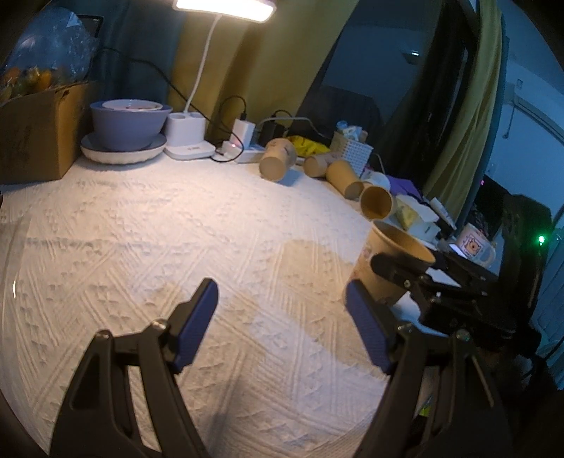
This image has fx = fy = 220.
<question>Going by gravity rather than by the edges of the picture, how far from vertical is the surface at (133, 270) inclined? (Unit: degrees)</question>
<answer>roughly 90 deg</answer>
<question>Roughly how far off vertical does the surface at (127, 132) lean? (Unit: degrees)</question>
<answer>roughly 16 deg</answer>
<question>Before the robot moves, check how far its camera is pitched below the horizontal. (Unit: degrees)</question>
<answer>roughly 31 deg</answer>
